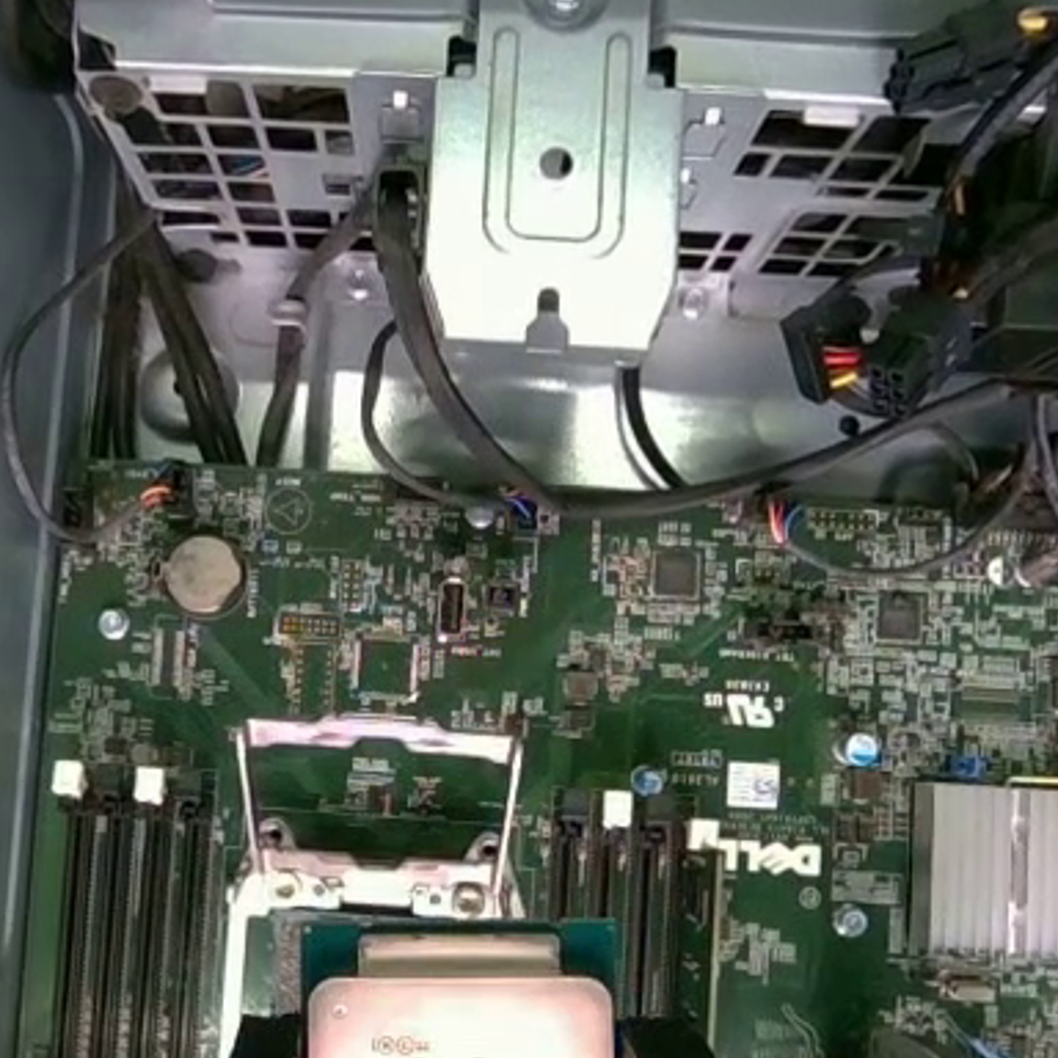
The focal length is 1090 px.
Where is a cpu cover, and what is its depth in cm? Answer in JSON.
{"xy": [376, 756], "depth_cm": 28.4}
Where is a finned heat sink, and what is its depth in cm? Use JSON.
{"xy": [1015, 872], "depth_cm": 26.5}
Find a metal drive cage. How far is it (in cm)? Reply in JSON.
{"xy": [538, 119], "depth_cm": 21.0}
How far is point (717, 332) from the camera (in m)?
0.302
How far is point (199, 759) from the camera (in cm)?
28.5
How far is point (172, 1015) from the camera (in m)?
0.277
